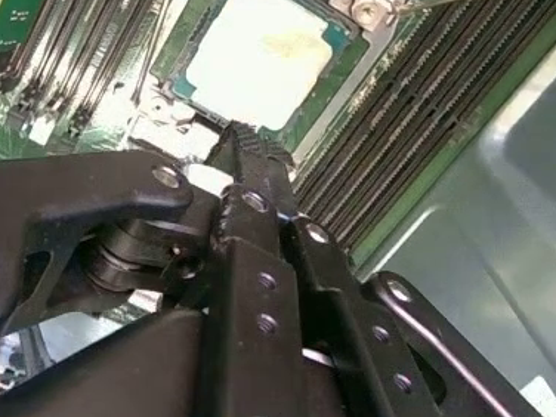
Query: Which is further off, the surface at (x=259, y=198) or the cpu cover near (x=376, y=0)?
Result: The cpu cover near (x=376, y=0) is farther.
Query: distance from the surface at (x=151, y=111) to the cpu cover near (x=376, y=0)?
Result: ~90 mm
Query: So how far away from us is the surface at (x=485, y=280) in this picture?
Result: 203 mm or so.
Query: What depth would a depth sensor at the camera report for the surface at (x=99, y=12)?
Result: The depth is 204 mm.
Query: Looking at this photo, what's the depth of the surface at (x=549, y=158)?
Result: It's 209 mm away.
